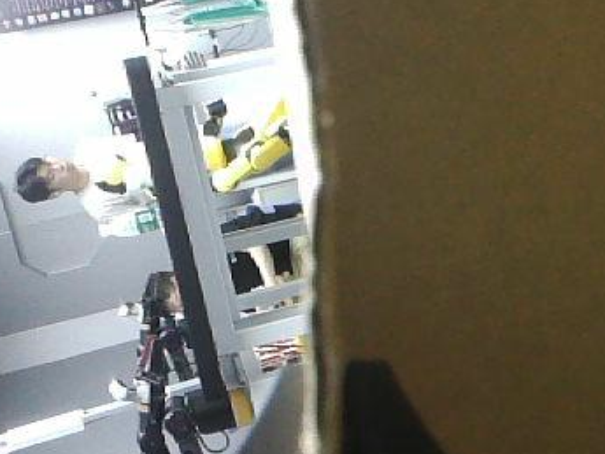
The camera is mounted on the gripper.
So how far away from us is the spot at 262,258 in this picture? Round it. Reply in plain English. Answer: It's 344 cm away.
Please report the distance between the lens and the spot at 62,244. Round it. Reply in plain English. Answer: Its depth is about 551 cm.
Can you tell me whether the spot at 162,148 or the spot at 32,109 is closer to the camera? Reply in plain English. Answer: The spot at 162,148.
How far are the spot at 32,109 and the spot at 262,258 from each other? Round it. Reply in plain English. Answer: Straight line: 245 cm.
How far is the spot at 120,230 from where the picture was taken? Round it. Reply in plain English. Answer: 243 cm.
